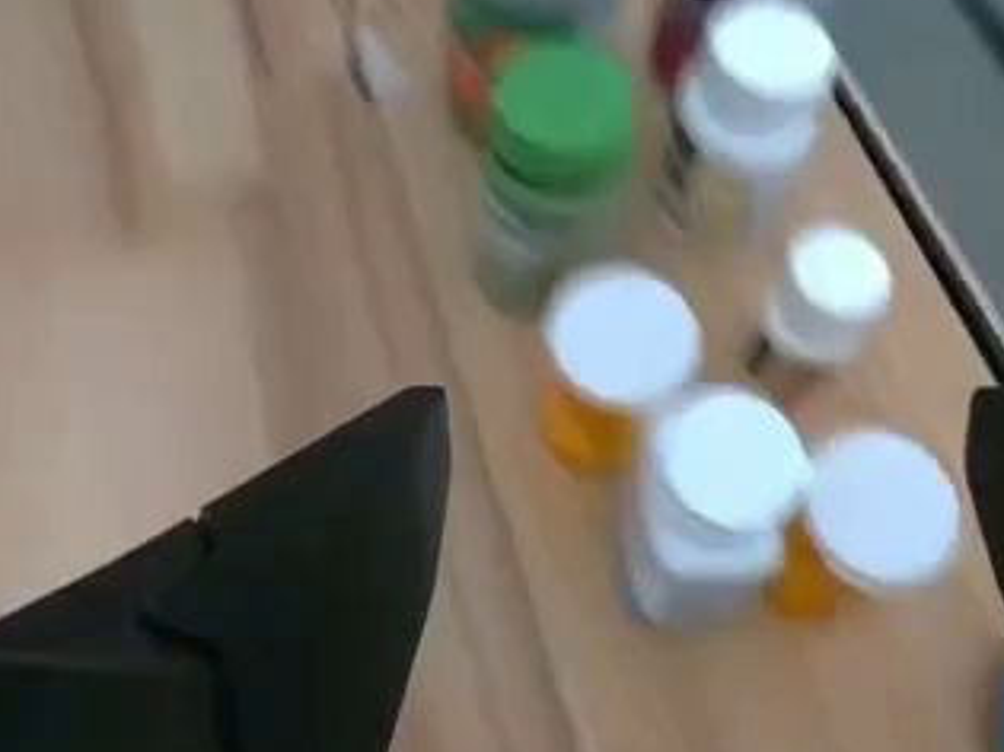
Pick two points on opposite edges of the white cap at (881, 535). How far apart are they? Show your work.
Real span ≈ 4.6 cm
Edges: (881, 431), (881, 594)
Span in pixels = 594 - 431 = 163 px
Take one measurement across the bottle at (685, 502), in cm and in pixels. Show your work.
Real span ≈ 4.2 cm
Edges: (631, 484), (779, 533)
Span in pixels = √((779 - 631)² + (533 - 484)²) = 156 px
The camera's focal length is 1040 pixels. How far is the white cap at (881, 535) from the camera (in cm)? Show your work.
Depth = focal length × real span / span in pixels = 1040 × 4.6 / 163 = 29.3 cm
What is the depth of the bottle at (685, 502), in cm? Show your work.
Depth = focal length × real span / span in pixels = 1040 × 4.2 / 156 = 28.0 cm
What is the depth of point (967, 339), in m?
0.406
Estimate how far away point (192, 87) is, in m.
0.462
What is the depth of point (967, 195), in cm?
157.9
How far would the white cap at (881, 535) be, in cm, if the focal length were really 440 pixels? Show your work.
Depth = focal length × real span / span in pixels = 440 × 4.6 / 163 = 12.4 cm
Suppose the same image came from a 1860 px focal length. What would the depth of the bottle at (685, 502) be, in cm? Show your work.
Depth = focal length × real span / span in pixels = 1860 × 4.2 / 156 = 50.1 cm
